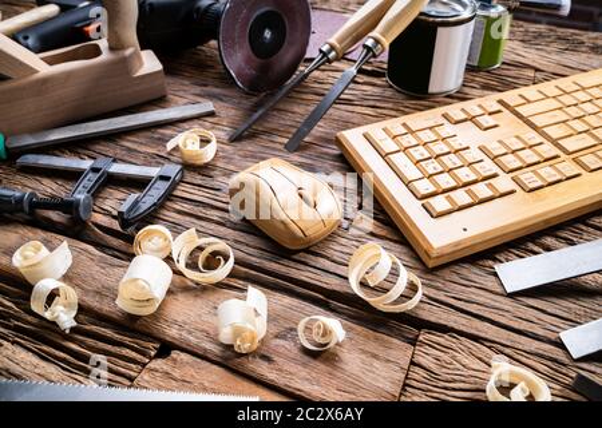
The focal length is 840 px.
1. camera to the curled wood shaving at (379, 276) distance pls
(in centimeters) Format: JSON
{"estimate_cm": 67.1}
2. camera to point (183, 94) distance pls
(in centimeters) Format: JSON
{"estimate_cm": 89.9}
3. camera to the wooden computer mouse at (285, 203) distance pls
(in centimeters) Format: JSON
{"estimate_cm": 68.5}
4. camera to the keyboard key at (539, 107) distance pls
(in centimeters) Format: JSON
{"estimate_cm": 80.8}
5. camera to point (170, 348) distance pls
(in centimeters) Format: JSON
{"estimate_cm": 63.3}
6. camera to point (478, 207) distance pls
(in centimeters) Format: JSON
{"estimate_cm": 70.3}
